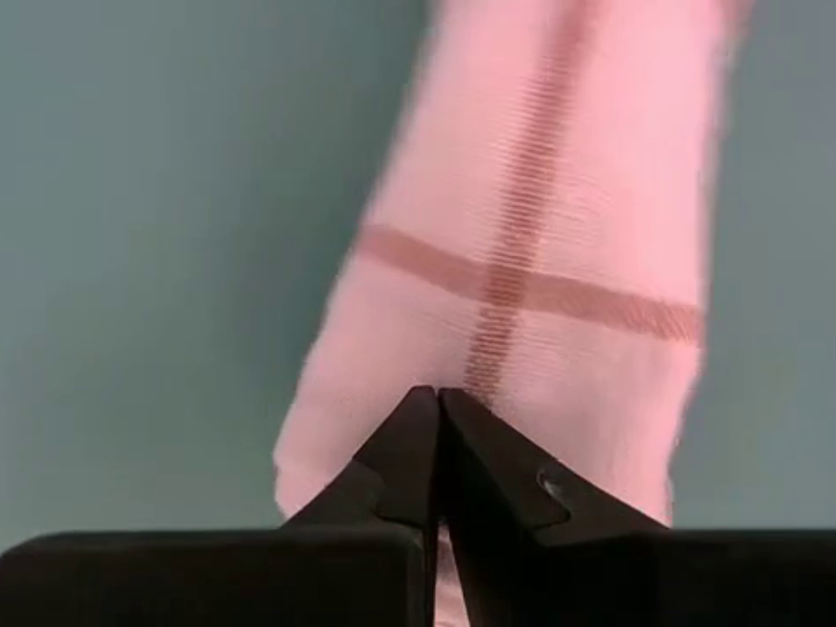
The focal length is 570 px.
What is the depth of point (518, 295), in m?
0.11
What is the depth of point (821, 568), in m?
0.04
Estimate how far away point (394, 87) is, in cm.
13.2
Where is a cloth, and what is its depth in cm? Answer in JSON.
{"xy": [516, 296], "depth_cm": 10.7}
